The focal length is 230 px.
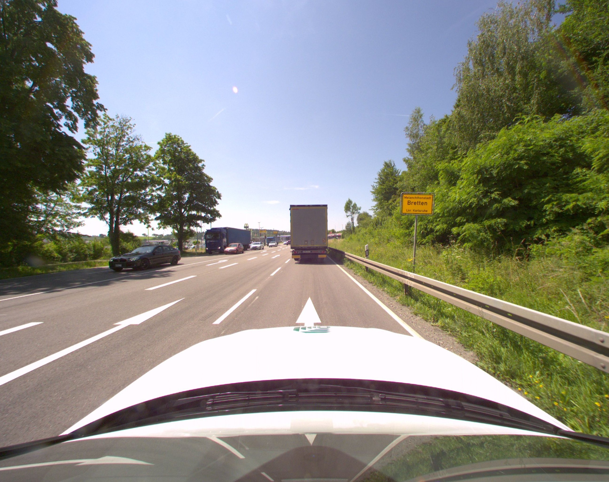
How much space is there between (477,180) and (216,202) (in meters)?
36.7

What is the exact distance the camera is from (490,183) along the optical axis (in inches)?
305

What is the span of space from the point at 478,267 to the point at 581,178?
3620 mm

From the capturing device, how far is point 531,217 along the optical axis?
761 cm

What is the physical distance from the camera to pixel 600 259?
4.94m

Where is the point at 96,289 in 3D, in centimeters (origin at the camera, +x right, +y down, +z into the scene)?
(-729, 168, 782)

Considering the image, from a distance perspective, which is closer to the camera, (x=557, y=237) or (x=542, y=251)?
(x=557, y=237)

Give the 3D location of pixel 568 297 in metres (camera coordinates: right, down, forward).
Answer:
(4.87, 1.07, 4.27)

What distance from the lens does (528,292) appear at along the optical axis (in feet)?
17.0

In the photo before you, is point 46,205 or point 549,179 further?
point 46,205

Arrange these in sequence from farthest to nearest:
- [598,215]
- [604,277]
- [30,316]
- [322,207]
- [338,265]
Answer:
1. [322,207]
2. [338,265]
3. [598,215]
4. [30,316]
5. [604,277]

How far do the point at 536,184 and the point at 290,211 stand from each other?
37.9ft

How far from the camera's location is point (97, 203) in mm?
28371

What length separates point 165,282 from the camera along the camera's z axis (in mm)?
9074

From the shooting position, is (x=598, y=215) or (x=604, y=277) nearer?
(x=604, y=277)

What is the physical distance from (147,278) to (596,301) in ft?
45.2

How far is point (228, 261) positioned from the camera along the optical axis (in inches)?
736

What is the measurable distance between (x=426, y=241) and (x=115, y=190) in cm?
3740

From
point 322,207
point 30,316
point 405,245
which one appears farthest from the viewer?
point 405,245

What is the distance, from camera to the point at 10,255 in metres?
19.2

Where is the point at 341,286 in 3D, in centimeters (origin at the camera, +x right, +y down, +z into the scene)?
(109, 152, 752)

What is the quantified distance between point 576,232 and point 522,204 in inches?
104

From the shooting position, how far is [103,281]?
9.47m
